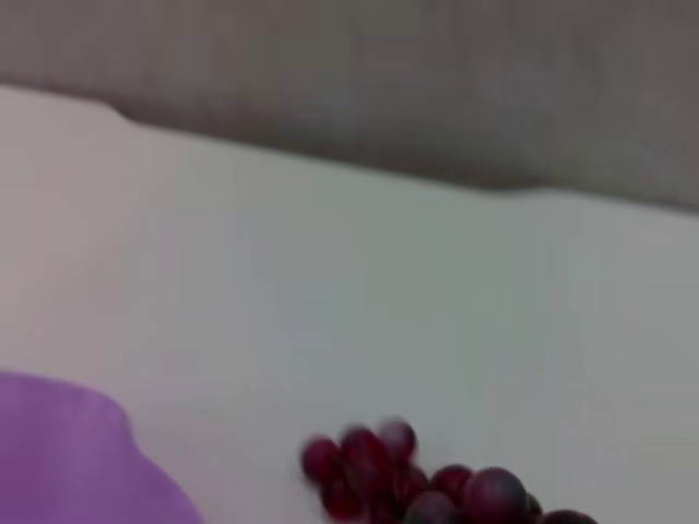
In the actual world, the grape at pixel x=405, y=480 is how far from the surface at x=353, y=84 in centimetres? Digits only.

31.9

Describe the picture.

A bunch of dark red grapes and part of a smooth purple object sit at the bottom of the view on a white surface, with a blurry grey-brown area beyond.

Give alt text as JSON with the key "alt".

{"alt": "Dark red grapes and part of a purple object on a white surface"}

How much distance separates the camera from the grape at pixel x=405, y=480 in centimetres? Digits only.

29.6

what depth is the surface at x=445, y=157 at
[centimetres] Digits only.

52.1

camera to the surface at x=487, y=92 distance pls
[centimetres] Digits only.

47.6

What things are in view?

Dark red grapes, a purple object, a white surface

